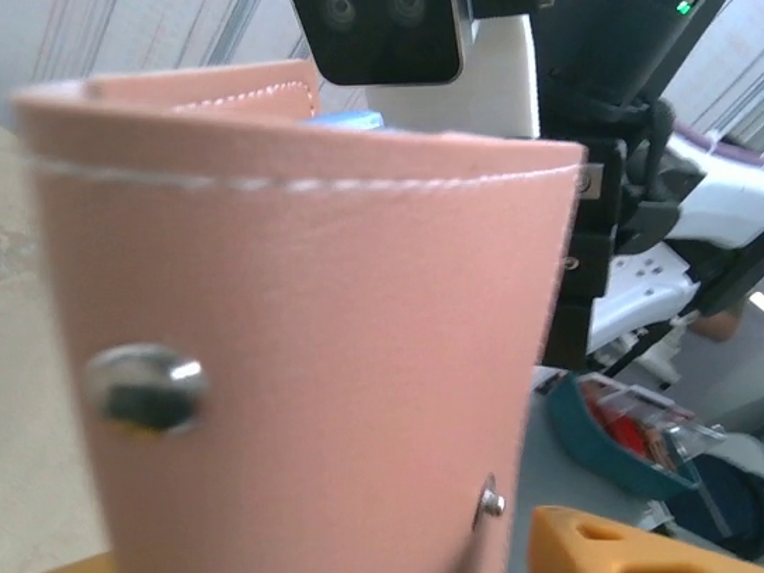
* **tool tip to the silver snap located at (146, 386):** 6.4 cm
